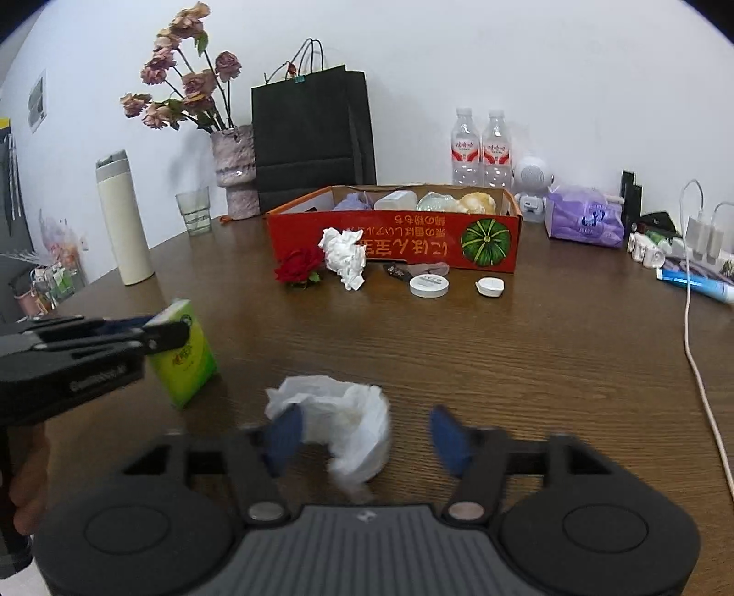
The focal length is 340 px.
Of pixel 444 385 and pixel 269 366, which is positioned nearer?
pixel 444 385

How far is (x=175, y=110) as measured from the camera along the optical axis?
0.599 m

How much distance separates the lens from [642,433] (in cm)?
16.0

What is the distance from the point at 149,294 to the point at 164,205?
784mm

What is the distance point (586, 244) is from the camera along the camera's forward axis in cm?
46.5

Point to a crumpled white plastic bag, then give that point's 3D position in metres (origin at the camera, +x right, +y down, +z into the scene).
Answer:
(343, 422), at (-0.009, 0.038, 0.138)

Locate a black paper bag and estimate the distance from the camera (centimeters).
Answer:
(311, 138), 61.1 centimeters

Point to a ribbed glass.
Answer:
(193,212)

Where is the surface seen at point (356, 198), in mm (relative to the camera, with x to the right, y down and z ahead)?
(-16, -235, 574)

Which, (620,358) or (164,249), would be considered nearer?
(620,358)

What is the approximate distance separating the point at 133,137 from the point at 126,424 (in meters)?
1.217

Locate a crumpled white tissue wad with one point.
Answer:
(346, 257)

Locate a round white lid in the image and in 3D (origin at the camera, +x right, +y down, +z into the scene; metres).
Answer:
[429, 285], at (0.064, -0.045, 0.337)

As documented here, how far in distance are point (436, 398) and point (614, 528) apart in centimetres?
17.4

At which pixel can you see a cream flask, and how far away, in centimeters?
(123, 220), 42.0 centimeters

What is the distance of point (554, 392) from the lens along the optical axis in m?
0.207

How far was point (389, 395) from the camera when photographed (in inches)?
8.77

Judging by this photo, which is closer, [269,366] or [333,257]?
[269,366]

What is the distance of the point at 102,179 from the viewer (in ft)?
1.219

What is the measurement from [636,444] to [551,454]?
0.500ft

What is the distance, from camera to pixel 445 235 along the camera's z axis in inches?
14.58

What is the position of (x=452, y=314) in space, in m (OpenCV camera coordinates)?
(0.078, -0.015, 0.303)

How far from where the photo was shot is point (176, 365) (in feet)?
0.691
